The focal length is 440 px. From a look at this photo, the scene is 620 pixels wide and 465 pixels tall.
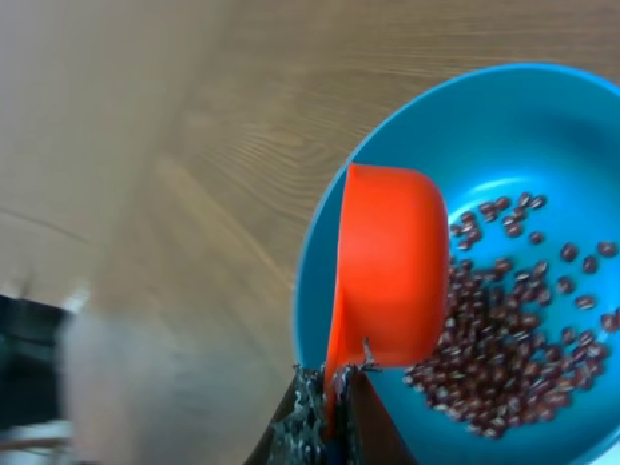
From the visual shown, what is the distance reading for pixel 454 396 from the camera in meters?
0.196

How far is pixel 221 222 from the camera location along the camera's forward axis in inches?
22.27

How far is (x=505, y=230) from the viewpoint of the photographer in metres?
0.213

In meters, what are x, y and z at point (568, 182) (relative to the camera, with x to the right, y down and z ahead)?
(0.121, -0.024, 0.194)

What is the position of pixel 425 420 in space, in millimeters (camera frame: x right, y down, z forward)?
(54, 87, 197)

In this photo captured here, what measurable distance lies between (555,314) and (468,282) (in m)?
0.045

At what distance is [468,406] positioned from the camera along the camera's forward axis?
0.191 metres

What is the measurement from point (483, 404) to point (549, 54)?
0.238 metres

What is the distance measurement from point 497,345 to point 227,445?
28.6 cm

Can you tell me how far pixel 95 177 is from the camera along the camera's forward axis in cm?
85.1

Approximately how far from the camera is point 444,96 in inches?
7.89

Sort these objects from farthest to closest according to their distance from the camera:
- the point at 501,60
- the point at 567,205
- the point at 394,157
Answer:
1. the point at 501,60
2. the point at 394,157
3. the point at 567,205

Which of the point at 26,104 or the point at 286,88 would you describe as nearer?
the point at 286,88

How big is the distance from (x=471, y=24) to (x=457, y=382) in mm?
299

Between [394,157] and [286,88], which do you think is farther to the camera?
[286,88]

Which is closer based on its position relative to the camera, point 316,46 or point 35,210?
point 316,46

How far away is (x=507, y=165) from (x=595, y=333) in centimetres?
9.0

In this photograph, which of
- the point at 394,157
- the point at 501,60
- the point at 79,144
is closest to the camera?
the point at 394,157

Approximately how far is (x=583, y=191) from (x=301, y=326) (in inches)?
5.76

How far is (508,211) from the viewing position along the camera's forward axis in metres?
0.219

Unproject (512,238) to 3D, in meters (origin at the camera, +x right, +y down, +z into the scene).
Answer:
(0.102, 0.003, 0.211)

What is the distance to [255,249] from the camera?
0.475 metres

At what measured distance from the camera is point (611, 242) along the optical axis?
172mm
